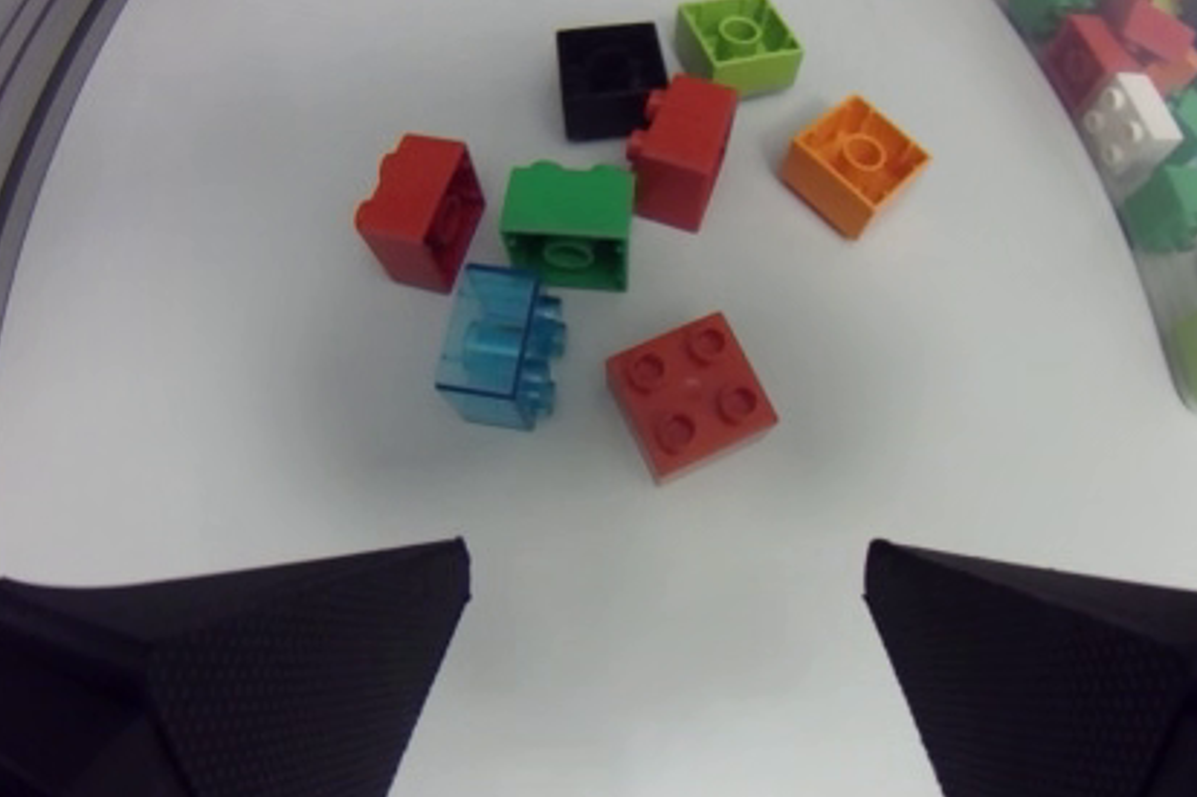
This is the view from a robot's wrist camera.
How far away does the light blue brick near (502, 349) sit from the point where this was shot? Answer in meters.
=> 0.14 meters.
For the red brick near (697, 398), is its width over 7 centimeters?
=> No.
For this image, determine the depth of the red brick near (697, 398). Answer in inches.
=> 6 inches.
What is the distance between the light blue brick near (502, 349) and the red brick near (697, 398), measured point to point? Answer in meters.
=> 0.05 meters.
